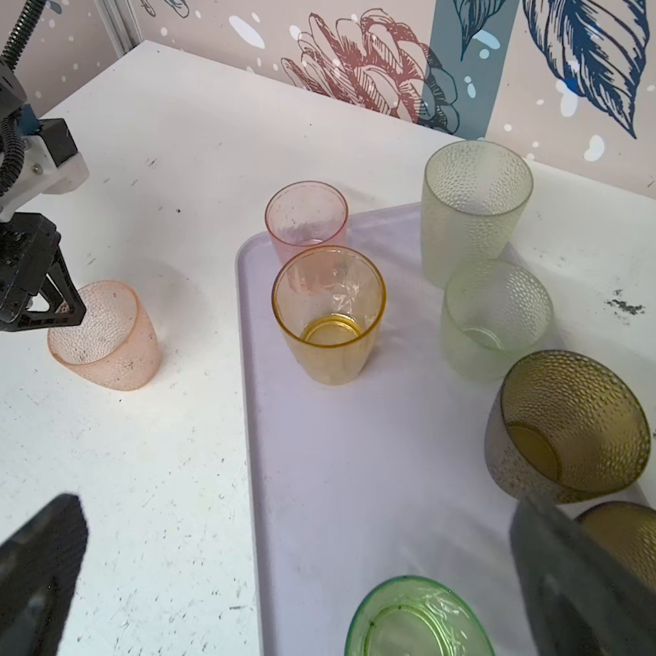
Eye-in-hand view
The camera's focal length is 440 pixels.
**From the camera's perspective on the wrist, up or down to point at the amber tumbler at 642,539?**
down

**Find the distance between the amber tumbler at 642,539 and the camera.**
24.8 cm

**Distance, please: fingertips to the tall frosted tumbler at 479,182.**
35.1 cm

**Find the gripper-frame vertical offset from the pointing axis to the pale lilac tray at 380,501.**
down: 20.3 cm

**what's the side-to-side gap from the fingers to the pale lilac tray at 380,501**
right: 6.3 cm

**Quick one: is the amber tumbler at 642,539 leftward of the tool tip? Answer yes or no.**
no

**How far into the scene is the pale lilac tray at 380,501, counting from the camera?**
32.1 cm

